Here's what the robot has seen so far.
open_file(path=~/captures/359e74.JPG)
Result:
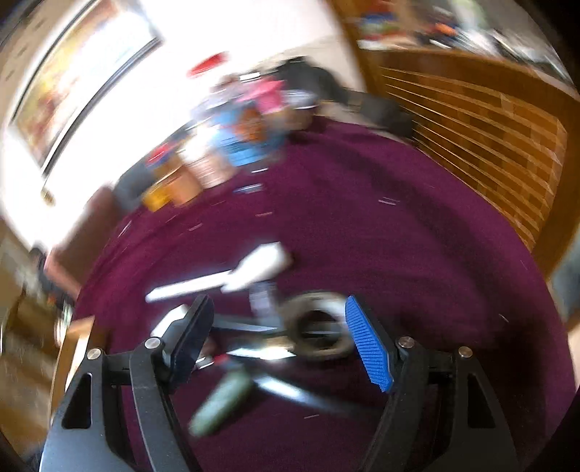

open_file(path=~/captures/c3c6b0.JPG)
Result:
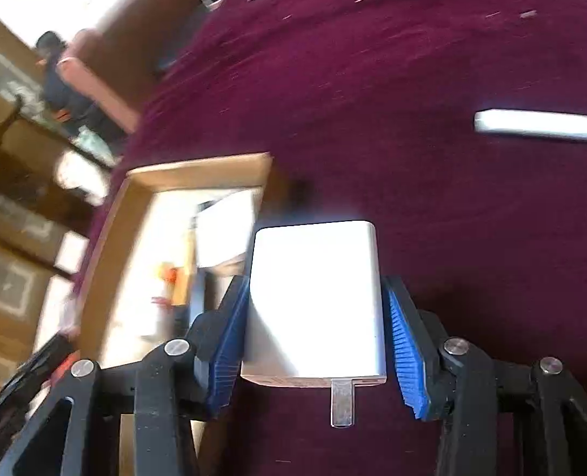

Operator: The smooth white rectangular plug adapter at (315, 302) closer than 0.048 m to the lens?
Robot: no
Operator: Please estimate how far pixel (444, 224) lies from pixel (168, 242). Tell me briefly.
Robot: My estimate is 0.233 m.
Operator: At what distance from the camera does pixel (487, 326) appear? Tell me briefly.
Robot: Roughly 0.141 m.
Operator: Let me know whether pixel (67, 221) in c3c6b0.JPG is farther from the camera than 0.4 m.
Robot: yes
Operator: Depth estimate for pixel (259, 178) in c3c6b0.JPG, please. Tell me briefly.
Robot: I'd say 0.234 m.
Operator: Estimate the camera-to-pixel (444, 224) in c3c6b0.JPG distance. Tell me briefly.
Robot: Roughly 0.172 m from the viewpoint.
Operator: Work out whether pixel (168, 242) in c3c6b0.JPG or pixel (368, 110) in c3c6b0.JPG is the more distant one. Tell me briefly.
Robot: pixel (168, 242) in c3c6b0.JPG
